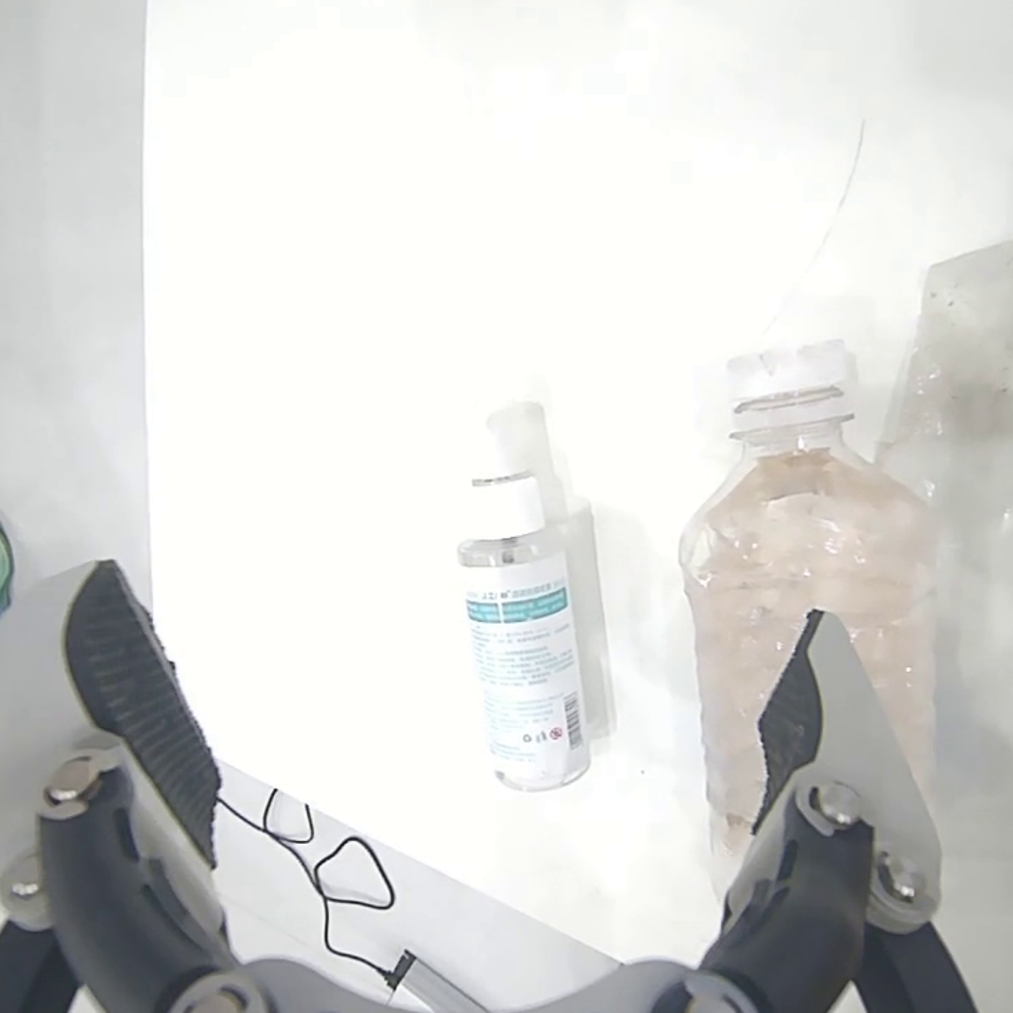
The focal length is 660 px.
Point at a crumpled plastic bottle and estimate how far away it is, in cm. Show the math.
Pixel: (811, 538)
Opposite edges: (690, 608), (931, 579)
Apparent span = √((931 - 690)² + (608 - 579)²) = 243 px
Real span ≈ 6.4 cm
Depth = focal length × real span / apparent span = 660 × 6.4 / 243 = 17.4 cm
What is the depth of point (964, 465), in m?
0.189
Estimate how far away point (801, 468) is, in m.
0.176
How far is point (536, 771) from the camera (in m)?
0.241
